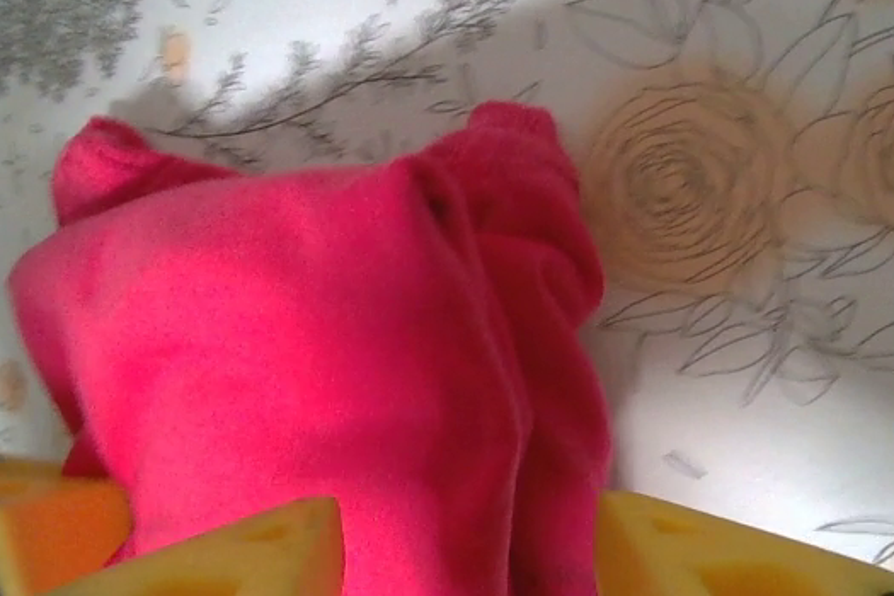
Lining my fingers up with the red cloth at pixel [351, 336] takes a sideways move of 0.020 m left.
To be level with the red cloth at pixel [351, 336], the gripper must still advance 0.031 m.
